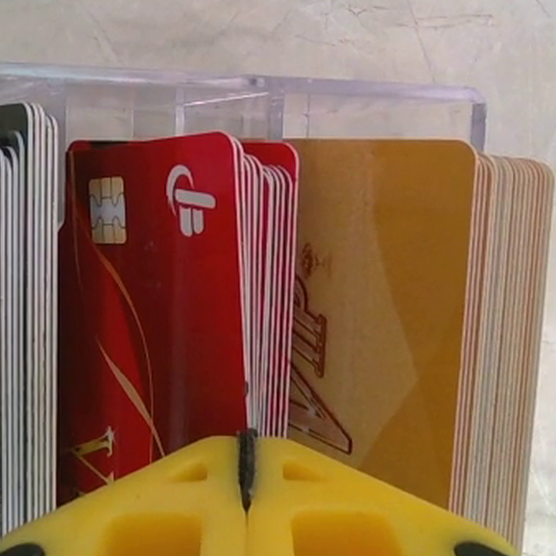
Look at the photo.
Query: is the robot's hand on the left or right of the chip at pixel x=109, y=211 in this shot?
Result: Right
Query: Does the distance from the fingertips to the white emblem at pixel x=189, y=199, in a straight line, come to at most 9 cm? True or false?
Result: True
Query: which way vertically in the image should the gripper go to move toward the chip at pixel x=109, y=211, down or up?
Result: Up
